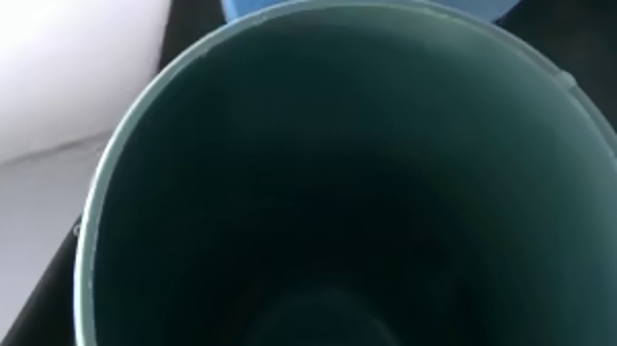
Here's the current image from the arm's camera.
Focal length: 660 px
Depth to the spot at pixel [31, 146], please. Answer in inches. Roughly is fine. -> 23 inches
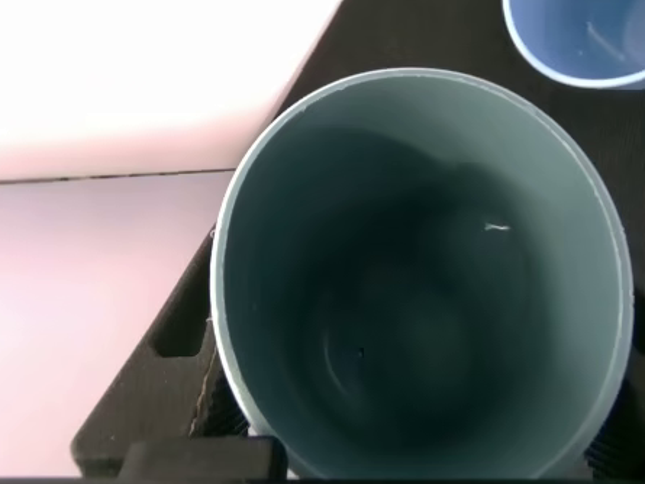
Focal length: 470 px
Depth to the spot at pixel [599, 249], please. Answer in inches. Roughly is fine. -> 3 inches
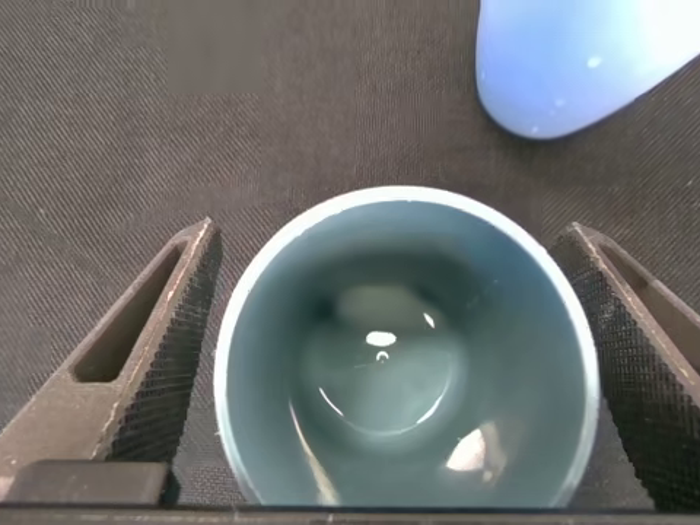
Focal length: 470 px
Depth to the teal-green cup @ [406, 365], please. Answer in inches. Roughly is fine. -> 6 inches
